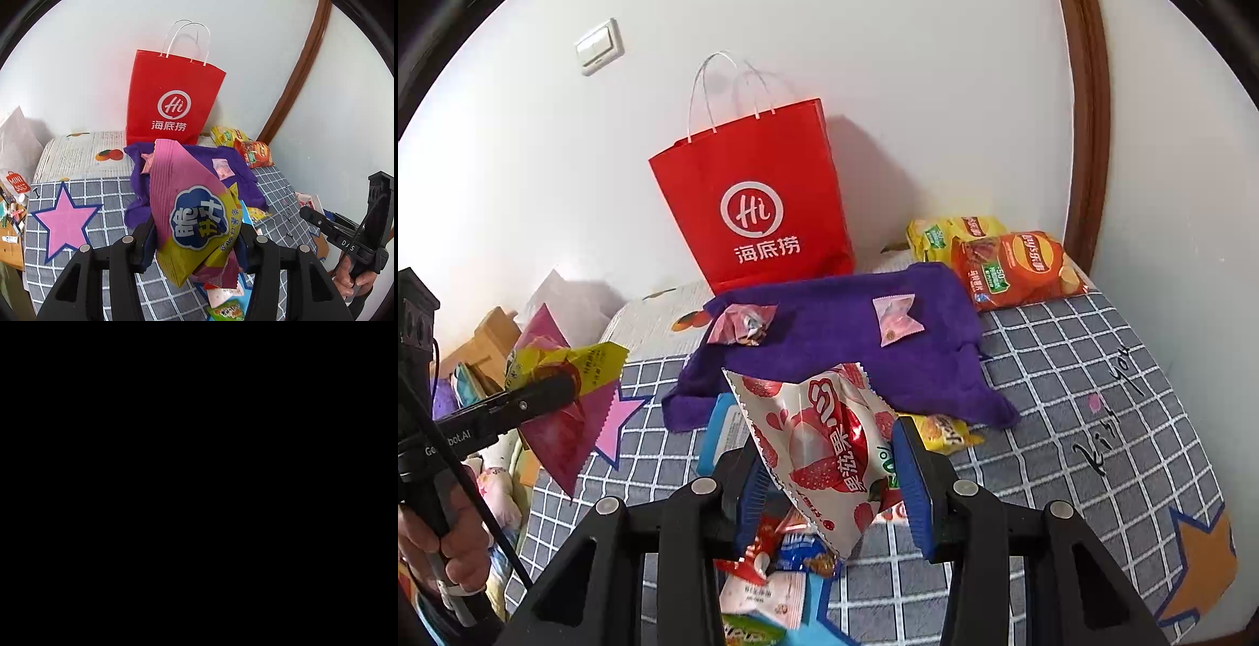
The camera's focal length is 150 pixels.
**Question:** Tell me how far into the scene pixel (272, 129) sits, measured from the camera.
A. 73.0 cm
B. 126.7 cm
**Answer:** A

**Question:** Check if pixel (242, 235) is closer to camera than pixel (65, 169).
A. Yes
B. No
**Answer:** A

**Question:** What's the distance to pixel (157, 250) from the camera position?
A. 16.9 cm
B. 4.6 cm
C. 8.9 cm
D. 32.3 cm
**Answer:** C

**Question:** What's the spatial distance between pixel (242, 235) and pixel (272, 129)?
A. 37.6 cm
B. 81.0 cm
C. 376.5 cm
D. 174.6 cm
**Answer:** B

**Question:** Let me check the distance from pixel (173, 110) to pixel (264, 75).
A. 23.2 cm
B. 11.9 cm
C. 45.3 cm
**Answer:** C

